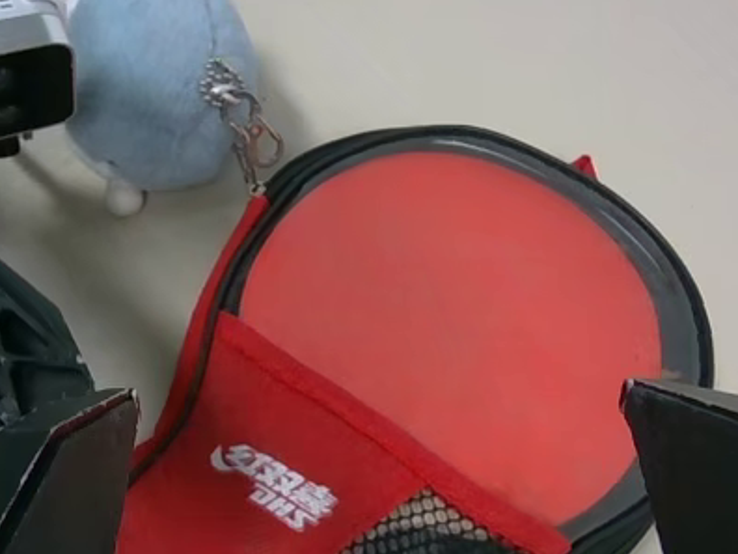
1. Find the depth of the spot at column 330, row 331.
25.2cm.
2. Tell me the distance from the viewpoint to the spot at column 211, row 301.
24.1cm.
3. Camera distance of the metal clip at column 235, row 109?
25.5cm.
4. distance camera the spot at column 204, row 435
21.2cm.
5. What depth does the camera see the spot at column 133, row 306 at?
24.5cm.
